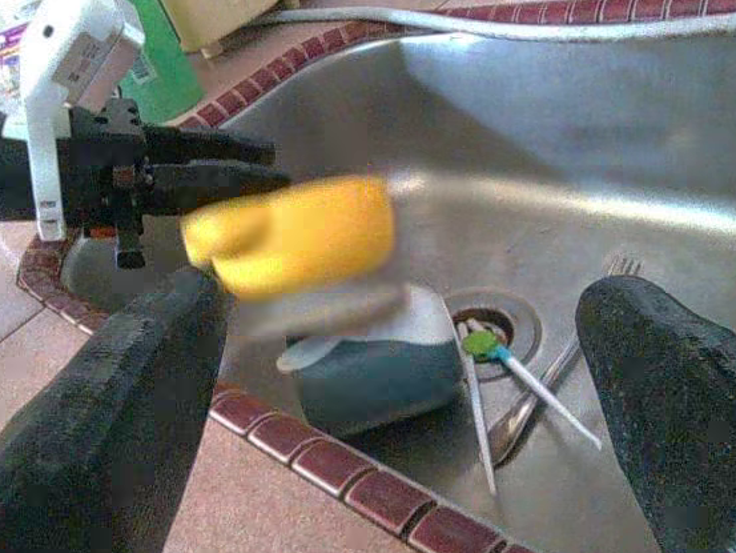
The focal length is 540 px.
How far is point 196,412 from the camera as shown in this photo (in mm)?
84

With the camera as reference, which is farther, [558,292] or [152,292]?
[558,292]

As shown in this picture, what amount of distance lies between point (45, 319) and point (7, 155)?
0.078 metres

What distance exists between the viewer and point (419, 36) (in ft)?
1.330

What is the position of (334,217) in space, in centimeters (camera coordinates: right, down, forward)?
(-1.6, -2.7, 25.1)

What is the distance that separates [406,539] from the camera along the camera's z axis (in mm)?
132

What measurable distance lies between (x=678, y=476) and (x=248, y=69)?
17.06 inches

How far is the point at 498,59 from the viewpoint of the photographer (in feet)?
1.225

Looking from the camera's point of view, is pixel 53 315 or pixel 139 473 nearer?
pixel 139 473

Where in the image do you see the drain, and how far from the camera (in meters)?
[486,312], 0.386 meters

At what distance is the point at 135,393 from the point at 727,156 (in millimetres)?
367

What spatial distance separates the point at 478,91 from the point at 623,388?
35.6 cm

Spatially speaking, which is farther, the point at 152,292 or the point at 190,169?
the point at 190,169

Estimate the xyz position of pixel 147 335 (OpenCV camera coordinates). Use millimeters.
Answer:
(-30, 8, 73)

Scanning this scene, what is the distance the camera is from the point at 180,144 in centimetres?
27.3

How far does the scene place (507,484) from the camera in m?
0.293

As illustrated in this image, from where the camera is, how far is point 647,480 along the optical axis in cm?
8.0

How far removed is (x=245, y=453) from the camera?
0.162 m
